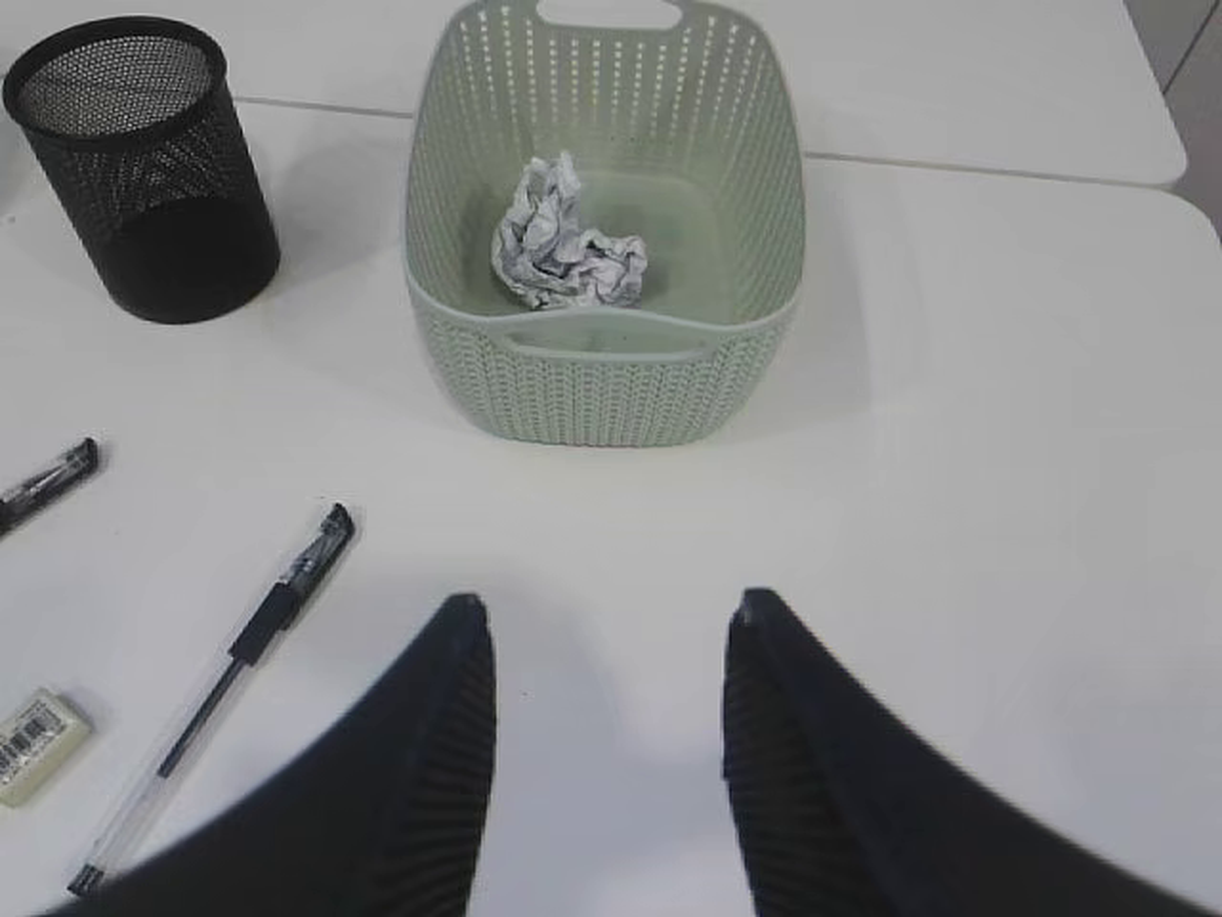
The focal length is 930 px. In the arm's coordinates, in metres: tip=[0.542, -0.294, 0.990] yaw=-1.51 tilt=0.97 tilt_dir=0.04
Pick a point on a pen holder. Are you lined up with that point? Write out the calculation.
Pen holder: at (144, 172)
Spot straight below the gripper: (571, 842)
Offset right in the picture ~ -0.168 m
Offset up in the picture ~ 0.232 m
Picture right, in the arm's axes = (cos(yaw), sin(yaw)) = (cos(-1.51), sin(-1.51)) = (0.061, -0.998)
Picture up, in the arm's axes = (-sin(yaw), cos(yaw)) = (0.998, 0.061)
Move = offset right * picture right + offset up * picture up = -0.168 * (0.061, -0.998) + 0.232 * (0.998, 0.061) = (0.221, 0.182) m
Target = tip + move = (0.542, -0.294) + (0.221, 0.182) = (0.763, -0.112) m
Distance to move = sqrt(0.221**2 + 0.182**2) = 0.286 m
Lined up (within 0.02 m)? 0.286 >= 0.02, so no
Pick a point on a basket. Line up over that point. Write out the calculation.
Basket: at (602, 365)
Spot straight below the gripper: (571, 842)
Offset right in the picture ~ 0.009 m
Offset up in the picture ~ 0.147 m
Picture right, in the arm's axes = (cos(yaw), sin(yaw)) = (cos(-1.51), sin(-1.51)) = (0.061, -0.998)
Picture up, in the arm's axes = (-sin(yaw), cos(yaw)) = (0.998, 0.061)
Move = offset right * picture right + offset up * picture up = 0.009 * (0.061, -0.998) + 0.147 * (0.998, 0.061) = (0.147, 0.000) m
Target = tip + move = (0.542, -0.294) + (0.147, 0.000) = (0.689, -0.294) m
Distance to move = sqrt(0.147**2 + 0.000**2) = 0.147 m
Lined up before moving (within 0.02 m)? 0.147 >= 0.02, so no
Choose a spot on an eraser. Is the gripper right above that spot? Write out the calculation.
Eraser: at (39, 742)
Spot straight below the gripper: (571, 842)
Offset right in the picture ~ -0.173 m
Offset up in the picture ~ 0.031 m
Picture right, in the arm's axes = (cos(yaw), sin(yaw)) = (cos(-1.51), sin(-1.51)) = (0.061, -0.998)
Picture up, in the arm's axes = (-sin(yaw), cos(yaw)) = (0.998, 0.061)
Move = offset right * picture right + offset up * picture up = -0.173 * (0.061, -0.998) + 0.031 * (0.998, 0.061) = (0.020, 0.175) m
Target = tip + move = (0.542, -0.294) + (0.020, 0.175) = (0.562, -0.119) m
Distance to move = sqrt(0.020**2 + 0.175**2) = 0.176 m
Lined up (within 0.02 m)? 0.176 >= 0.02, so no
